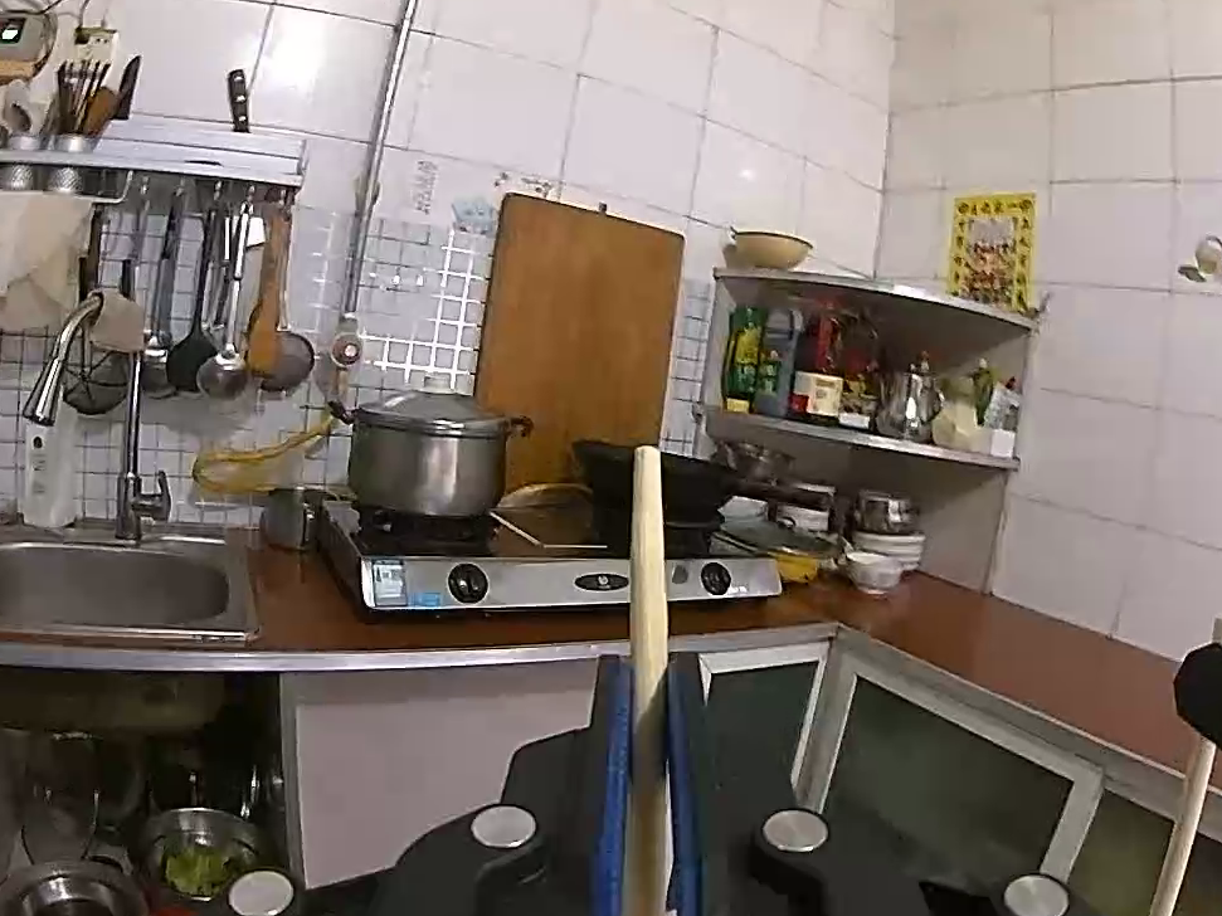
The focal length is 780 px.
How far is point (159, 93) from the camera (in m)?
1.045
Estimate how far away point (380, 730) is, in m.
0.953
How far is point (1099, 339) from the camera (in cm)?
144.4
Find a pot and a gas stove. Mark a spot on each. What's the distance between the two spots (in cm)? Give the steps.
Pot: pixel (427, 451), depth ~ 106.9 cm
Gas stove: pixel (524, 558), depth ~ 107.4 cm
Difference across the image ~ 20.4 cm
Depth difference = 107.4 - 106.9 = 0.5 cm
Distance = sqrt(difference across the image**2 + depth difference**2) = sqrt(20.4**2 + 0.5**2) = 20.4 cm
